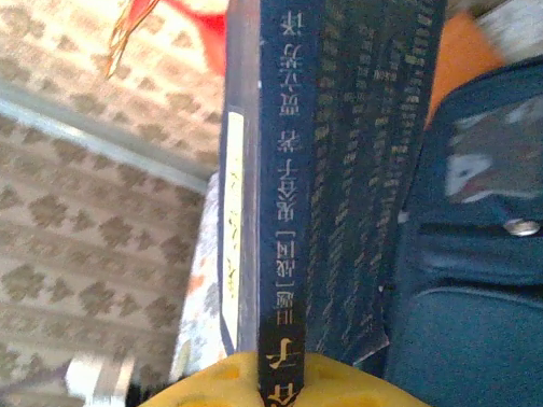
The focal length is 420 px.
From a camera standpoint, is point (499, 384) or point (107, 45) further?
point (107, 45)

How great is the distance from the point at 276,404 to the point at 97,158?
0.91 metres

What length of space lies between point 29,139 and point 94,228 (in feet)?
0.69

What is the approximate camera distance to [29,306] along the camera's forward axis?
0.75 meters

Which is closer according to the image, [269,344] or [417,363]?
[269,344]

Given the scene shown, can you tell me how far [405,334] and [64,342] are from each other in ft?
2.19

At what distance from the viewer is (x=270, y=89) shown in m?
0.06

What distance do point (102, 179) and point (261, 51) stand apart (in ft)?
2.96

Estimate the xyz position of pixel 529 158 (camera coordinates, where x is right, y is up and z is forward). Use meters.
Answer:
(0.199, 0.034, 0.323)

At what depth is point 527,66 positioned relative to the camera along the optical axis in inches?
13.78

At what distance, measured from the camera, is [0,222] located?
0.76 m

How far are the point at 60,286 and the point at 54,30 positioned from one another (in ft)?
1.49

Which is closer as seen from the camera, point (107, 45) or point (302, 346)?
point (302, 346)

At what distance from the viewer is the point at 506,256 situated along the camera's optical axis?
309 millimetres

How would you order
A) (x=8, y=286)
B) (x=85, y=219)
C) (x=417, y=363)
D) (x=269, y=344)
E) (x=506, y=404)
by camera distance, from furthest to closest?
(x=85, y=219) > (x=8, y=286) > (x=417, y=363) > (x=506, y=404) > (x=269, y=344)

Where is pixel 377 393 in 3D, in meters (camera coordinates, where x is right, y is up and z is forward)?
(0.018, -0.032, 0.070)

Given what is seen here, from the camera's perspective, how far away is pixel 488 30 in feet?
1.53

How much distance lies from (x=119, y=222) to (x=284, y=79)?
2.919 ft

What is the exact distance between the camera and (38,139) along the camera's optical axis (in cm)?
82.9

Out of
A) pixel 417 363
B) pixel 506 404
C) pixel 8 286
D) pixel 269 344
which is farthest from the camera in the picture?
pixel 8 286

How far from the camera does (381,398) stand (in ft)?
0.22

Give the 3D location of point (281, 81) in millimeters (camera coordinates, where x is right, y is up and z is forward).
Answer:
(1, 18, 62)

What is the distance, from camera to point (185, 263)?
0.96 metres
